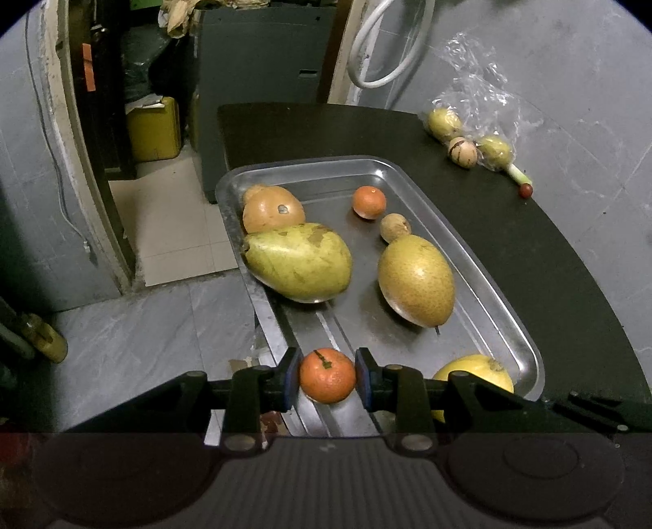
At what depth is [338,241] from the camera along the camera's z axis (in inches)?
7.54

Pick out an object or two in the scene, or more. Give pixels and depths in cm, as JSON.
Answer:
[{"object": "metal tray", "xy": [485, 281], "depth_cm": 25.2}, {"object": "pear", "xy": [416, 281], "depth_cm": 19.0}, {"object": "tangerine", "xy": [327, 374], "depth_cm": 12.9}]

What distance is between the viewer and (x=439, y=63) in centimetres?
52.8

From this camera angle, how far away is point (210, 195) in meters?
1.25

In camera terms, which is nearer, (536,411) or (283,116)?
(536,411)

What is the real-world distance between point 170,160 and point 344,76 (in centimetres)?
119.6

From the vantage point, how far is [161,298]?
98.1cm

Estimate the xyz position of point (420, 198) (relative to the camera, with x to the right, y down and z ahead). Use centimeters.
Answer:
(9.7, -8.8, 30.2)

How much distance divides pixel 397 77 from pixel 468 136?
318mm

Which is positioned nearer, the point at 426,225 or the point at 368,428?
the point at 368,428

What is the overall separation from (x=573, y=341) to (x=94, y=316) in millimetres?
1305

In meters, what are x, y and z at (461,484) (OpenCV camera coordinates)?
(0.025, 0.038, 0.042)

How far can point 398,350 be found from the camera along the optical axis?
0.21 metres

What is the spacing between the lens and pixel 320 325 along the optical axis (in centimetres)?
20.8

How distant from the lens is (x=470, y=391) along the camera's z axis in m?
0.08

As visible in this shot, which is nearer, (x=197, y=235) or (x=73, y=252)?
(x=73, y=252)

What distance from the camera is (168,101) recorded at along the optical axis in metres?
1.14

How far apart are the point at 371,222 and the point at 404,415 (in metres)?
0.23
